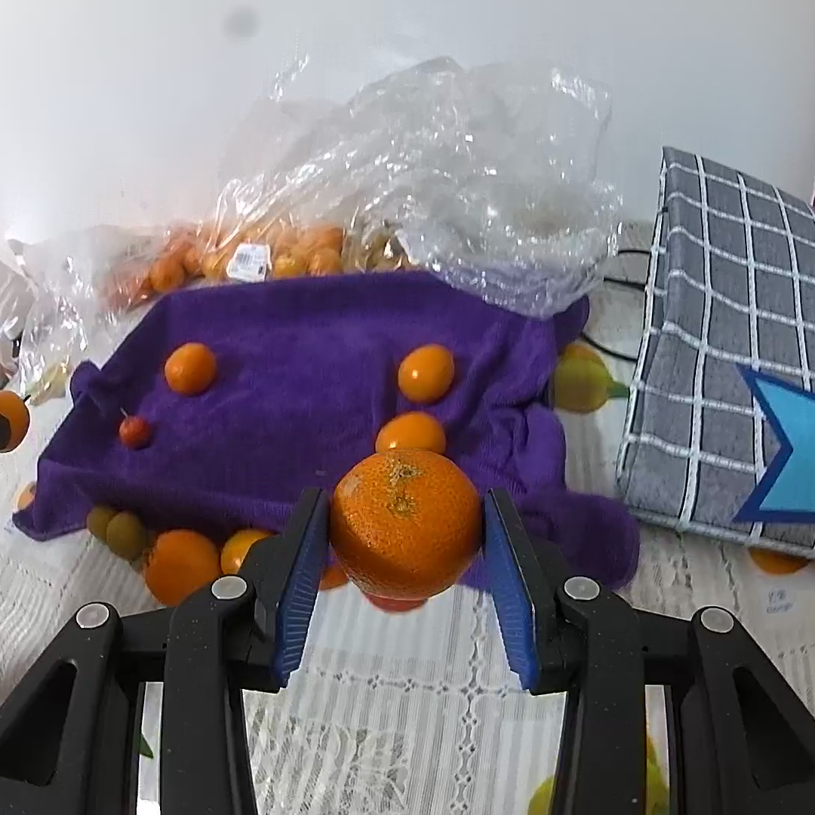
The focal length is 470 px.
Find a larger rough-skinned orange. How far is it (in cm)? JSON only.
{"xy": [405, 532], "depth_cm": 10.5}
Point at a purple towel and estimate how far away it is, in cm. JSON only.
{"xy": [321, 351], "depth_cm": 34.1}
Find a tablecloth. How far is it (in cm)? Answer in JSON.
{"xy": [434, 683], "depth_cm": 16.8}
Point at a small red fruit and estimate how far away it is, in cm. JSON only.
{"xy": [135, 430], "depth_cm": 28.7}
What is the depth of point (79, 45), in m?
0.345
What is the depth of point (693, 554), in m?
0.183
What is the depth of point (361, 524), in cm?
10.8
